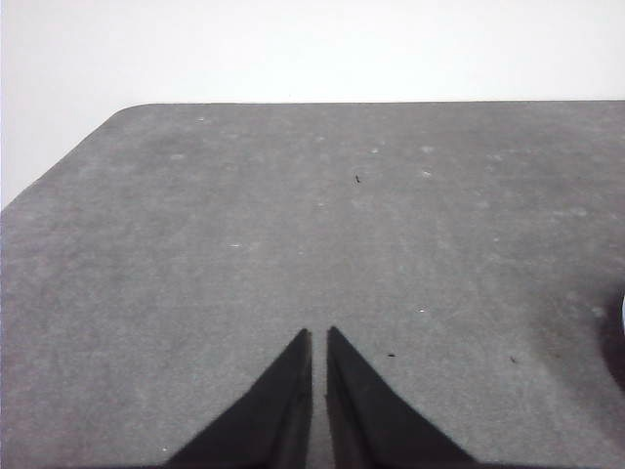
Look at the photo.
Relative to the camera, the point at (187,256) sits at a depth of 0.361 m.
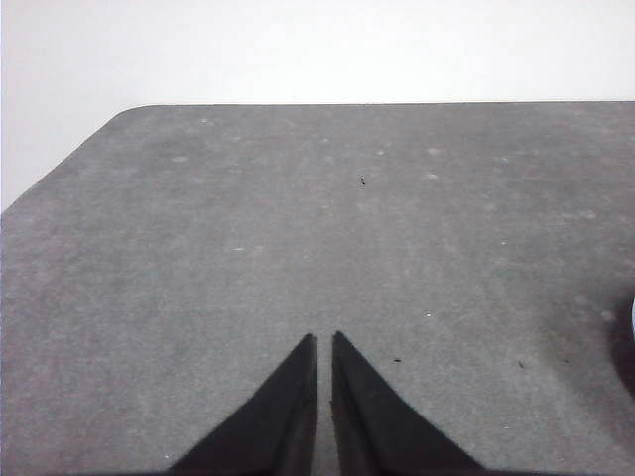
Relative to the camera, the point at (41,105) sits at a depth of 0.698 m.
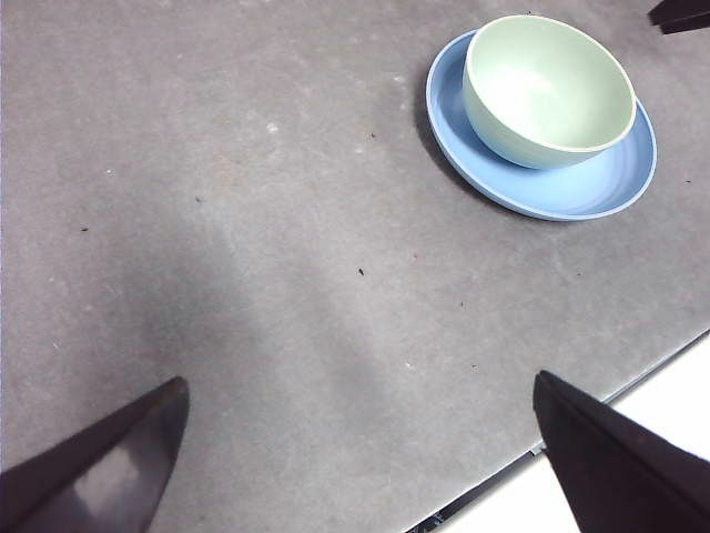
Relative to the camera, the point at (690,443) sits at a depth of 0.339 m.
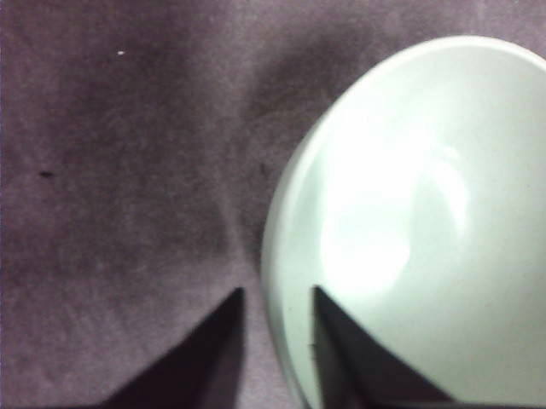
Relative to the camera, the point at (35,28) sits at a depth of 0.126 m.
